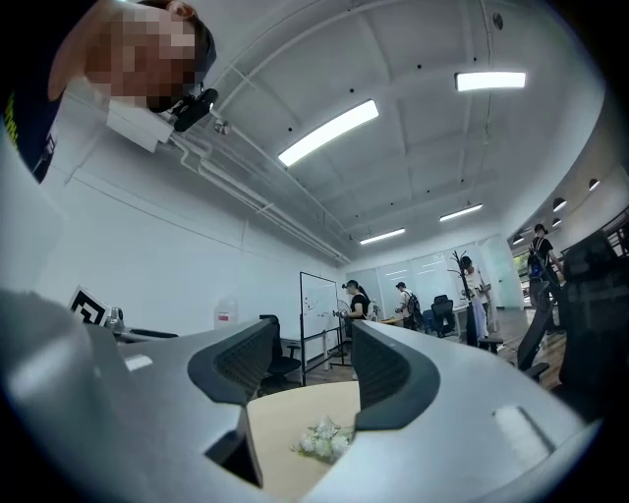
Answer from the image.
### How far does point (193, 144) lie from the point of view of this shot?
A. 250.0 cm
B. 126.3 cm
B

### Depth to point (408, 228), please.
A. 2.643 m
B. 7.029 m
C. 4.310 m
C

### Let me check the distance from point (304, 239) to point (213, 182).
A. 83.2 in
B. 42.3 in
A

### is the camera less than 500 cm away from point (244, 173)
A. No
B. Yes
B

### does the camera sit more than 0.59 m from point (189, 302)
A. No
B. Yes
B

